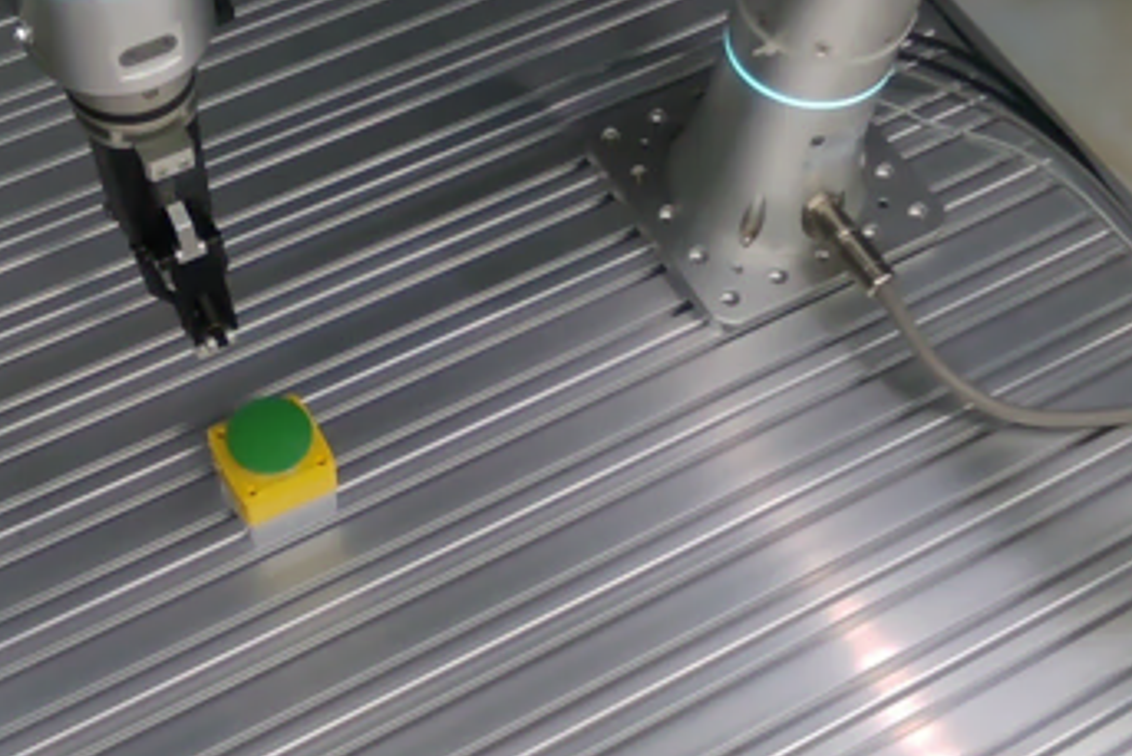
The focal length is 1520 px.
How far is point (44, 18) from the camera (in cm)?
70.7
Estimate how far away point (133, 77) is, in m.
0.74
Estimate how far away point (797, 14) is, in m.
1.02
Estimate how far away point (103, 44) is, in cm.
71.4
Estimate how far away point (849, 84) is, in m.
1.07
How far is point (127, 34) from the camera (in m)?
0.71
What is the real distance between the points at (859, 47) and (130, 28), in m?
0.55
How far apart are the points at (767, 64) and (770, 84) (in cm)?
1.7
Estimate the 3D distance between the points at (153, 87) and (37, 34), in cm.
6.0
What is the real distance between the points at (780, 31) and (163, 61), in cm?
48.8
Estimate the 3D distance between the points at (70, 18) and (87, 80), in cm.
3.8
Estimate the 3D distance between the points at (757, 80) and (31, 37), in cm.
56.2
